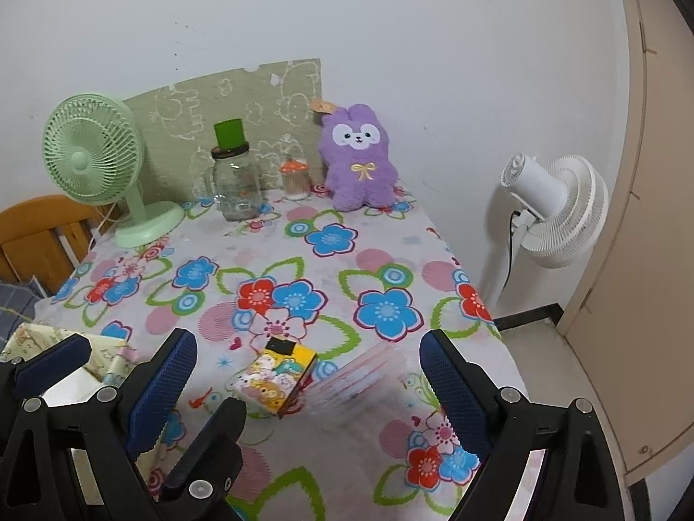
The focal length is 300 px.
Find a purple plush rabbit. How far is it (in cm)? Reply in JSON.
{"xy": [360, 160], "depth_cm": 51.1}
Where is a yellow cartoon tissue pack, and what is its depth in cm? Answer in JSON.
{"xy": [274, 378], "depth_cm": 25.0}
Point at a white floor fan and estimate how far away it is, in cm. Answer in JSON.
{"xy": [550, 210], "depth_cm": 49.4}
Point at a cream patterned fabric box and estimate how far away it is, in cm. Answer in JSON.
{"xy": [103, 355], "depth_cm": 21.2}
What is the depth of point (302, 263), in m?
0.42
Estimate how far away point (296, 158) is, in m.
0.64
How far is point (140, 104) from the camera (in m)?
0.53
